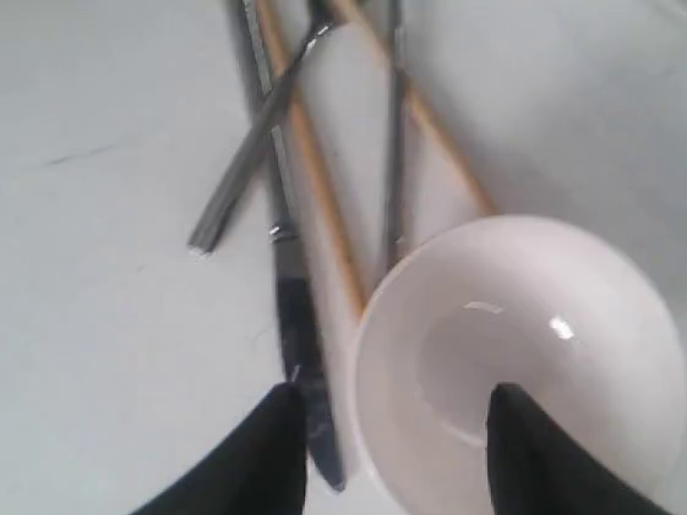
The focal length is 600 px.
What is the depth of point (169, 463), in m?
0.216
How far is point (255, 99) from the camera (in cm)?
23.0
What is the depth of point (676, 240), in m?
0.255
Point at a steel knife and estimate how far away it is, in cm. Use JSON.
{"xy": [300, 344], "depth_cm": 22.4}
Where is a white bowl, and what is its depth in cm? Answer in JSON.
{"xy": [527, 368], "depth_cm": 23.0}
